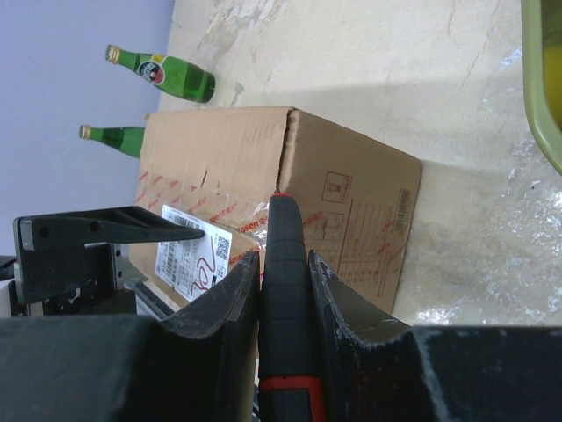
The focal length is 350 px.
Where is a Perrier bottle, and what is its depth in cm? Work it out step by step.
Position in the image: (172, 75)
Endpoints: (106, 50), (213, 91)
Span in pixels = sqrt((213 - 106)**2 + (91 - 50)**2) = 115 px
Real span ~ 18.9 cm
Depth = focal length * real span / span in pixels = 350 * 18.9 / 115 = 57.5 cm
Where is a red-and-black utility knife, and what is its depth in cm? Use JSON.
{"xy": [291, 396], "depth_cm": 8.7}
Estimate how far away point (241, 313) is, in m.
0.083
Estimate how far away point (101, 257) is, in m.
0.305
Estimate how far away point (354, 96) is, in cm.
42.2
